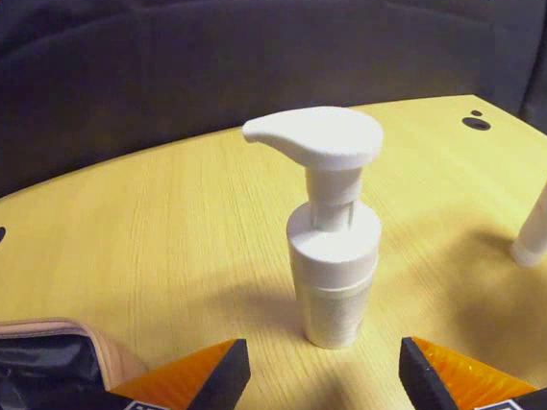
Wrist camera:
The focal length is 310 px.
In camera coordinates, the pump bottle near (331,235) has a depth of 0.14 m.
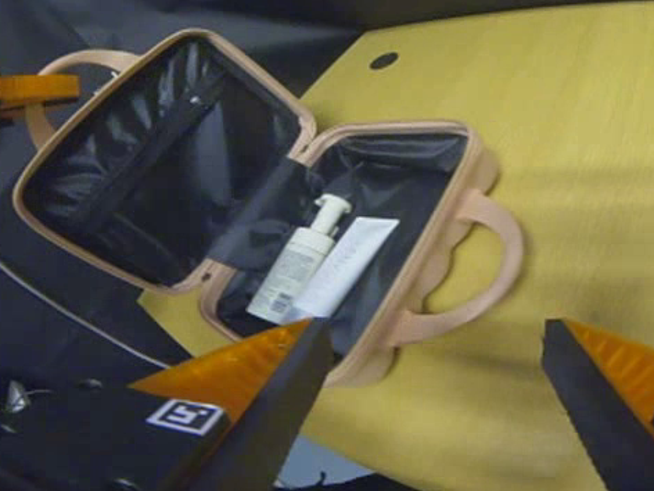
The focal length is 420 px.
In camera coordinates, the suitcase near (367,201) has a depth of 0.47 m.
